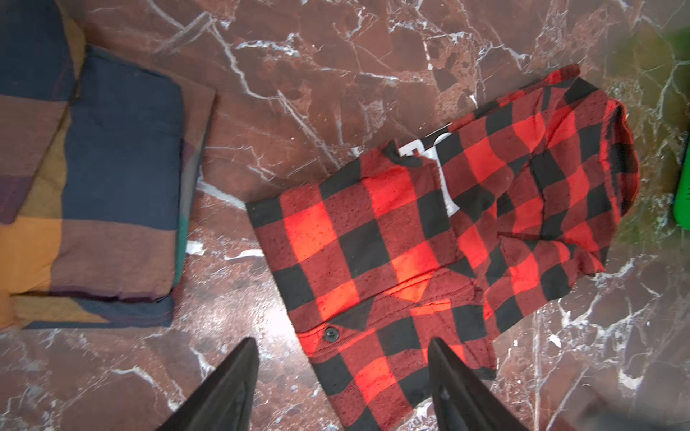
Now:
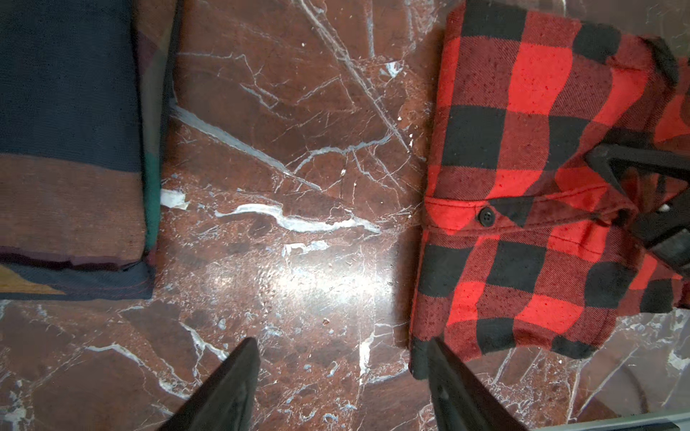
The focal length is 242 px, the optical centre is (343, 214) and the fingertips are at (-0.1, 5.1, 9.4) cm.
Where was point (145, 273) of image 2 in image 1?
[170, 305]
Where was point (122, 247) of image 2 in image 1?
[156, 285]
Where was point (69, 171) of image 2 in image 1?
[127, 231]
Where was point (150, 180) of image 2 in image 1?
[181, 235]
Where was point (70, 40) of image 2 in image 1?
[143, 150]
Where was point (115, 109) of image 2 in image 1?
[165, 190]
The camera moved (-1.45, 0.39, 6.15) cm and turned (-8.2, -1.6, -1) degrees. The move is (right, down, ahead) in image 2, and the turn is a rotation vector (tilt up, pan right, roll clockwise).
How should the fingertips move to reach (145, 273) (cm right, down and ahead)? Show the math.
In image 1: (170, 305)
Lens distortion: small
With the camera's turn undone = (170, 305) rotated by (8.2, 1.6, 1) degrees = (186, 263)
Shift in x = 186 - 145 = 41 px
Pixels from centre = 186 - 343 = -157 px
Depth = (focal length * move right - pixels from centre * move ahead) / shift = (242 * (-1.45) - (-157) * 6.15) / 41 = (-350.9 - (-965.55)) / 41 = 614.65 / 41 = 15.0 cm
Right of the camera: about -12.3 cm
Down from the camera: about 3.4 cm
From the fingertips = (right, down, depth) - fingertips = (-12.3, 3.4, 15.0) - (-0.1, 5.1, 9.4) = (-12.2, -1.7, 5.6) cm
Is that point where the fingertips would close? no
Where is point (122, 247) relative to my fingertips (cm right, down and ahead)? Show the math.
In image 1: (156, 285)
Lens distortion: small
With the camera's turn undone = (156, 285) rotated by (8.2, 1.6, 1) degrees = (171, 245)
Shift in x = 171 - 122 = 49 px
Pixels from centre = 171 - 343 = -172 px
Depth = (focal length * move right - pixels from centre * move ahead) / shift = (242 * (-1.45) - (-172) * 6.15) / 49 = (-350.9 - (-1057.8)) / 49 = 706.9 / 49 = 14.4 cm
Right of the camera = (x - centre x) * depth / focal length = (122 - 343) * 14.4 / 242 = -13.2 cm
Down from the camera = (y - centre y) * depth / focal length = (247 - 214) * 14.4 / 242 = 2.0 cm
From the fingertips = (right, down, depth) - fingertips = (-13.2, 2.0, 14.4) - (-0.1, 5.1, 9.4) = (-13.1, -3.1, 5.0) cm
Is that point where the fingertips would close? no
